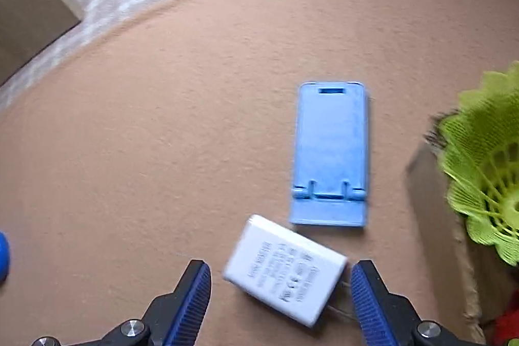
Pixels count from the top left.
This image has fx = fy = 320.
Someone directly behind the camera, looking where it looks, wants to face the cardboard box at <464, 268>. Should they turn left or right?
right
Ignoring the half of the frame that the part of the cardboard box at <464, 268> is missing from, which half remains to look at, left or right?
right
